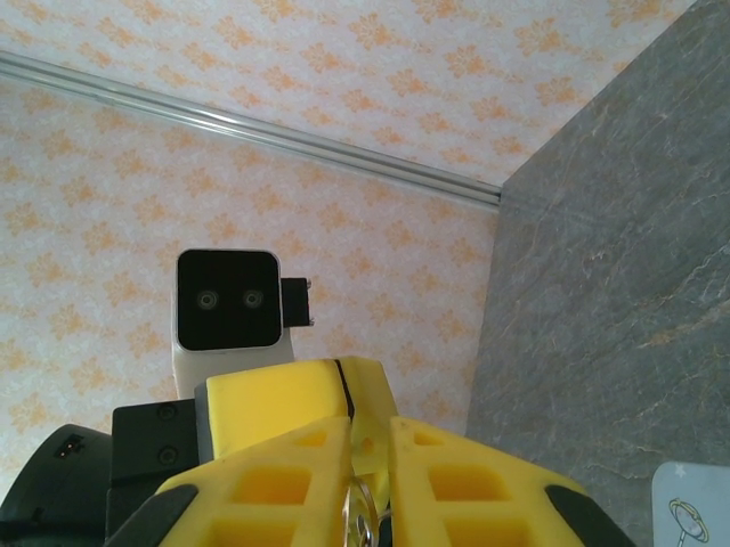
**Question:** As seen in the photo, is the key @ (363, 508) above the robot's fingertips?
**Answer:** no

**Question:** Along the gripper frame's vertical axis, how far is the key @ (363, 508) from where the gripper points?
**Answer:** 3.1 centimeters down

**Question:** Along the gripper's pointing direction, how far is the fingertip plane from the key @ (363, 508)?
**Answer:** 0.6 centimeters

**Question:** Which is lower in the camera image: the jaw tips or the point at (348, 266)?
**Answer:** the jaw tips

